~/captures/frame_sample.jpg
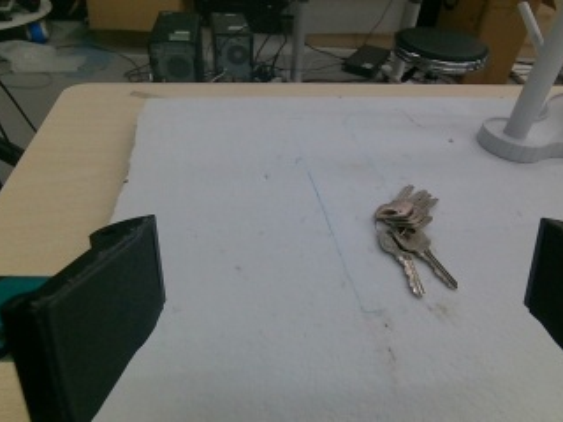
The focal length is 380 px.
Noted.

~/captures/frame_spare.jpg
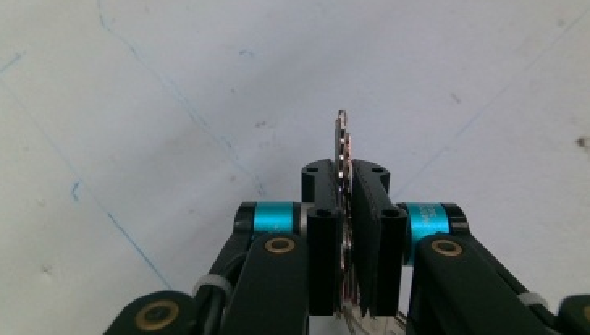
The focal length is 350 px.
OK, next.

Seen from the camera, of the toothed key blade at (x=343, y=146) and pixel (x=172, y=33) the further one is pixel (x=172, y=33).
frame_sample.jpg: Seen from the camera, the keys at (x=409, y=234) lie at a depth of 24.1 centimeters.
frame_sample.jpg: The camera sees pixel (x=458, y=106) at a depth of 40.2 centimeters.
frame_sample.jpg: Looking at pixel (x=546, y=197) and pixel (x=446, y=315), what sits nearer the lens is pixel (x=446, y=315).
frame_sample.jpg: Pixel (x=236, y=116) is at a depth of 35.3 centimeters.
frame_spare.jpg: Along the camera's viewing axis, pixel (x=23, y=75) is 16.4 centimeters out.
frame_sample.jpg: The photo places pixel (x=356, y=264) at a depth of 22.4 centimeters.
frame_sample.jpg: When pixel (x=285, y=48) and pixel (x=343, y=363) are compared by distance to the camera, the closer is pixel (x=343, y=363).
